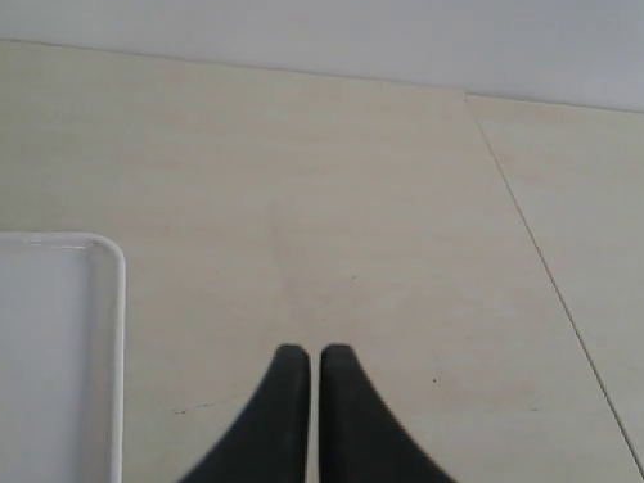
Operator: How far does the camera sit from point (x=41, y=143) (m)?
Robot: ~0.565 m
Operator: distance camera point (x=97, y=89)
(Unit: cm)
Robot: ~63.1 cm
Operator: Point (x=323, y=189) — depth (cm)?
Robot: ~60.5 cm
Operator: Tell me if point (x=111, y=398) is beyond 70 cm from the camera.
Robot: Nope
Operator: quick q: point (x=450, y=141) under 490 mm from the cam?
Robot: Nope
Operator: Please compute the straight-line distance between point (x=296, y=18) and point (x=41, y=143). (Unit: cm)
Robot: ~28.7 cm
